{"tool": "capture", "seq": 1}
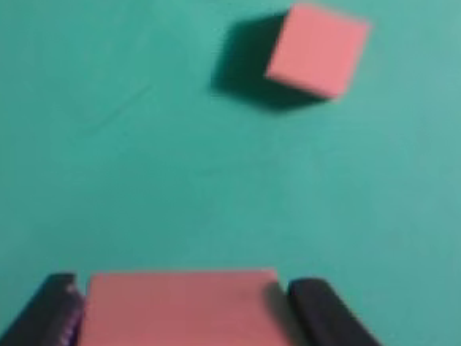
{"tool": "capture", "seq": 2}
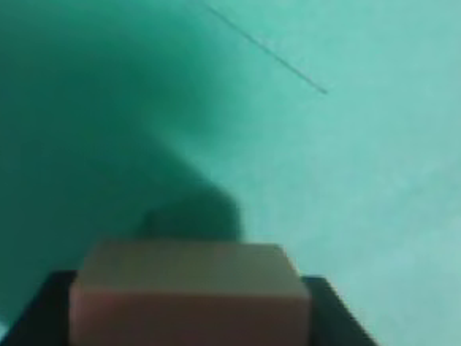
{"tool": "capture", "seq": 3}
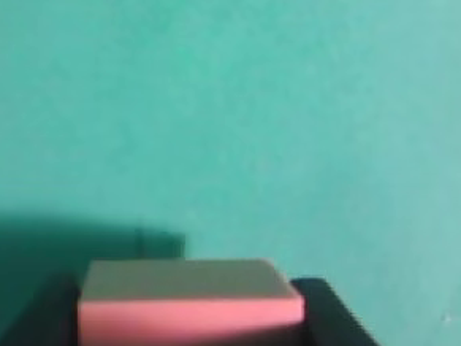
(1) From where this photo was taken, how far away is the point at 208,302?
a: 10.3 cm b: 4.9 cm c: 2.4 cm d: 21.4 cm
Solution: a
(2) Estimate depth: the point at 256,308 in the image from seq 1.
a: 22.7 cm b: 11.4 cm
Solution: b
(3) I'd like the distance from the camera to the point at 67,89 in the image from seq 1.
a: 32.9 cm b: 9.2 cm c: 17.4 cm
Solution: a
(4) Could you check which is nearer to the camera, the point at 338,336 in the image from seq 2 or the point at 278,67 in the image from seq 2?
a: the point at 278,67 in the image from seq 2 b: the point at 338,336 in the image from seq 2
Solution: b
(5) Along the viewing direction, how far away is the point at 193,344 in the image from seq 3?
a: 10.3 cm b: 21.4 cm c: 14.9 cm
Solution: a
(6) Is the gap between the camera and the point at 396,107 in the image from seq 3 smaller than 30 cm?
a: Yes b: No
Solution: a
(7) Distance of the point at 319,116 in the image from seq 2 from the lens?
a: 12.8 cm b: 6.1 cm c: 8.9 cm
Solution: a
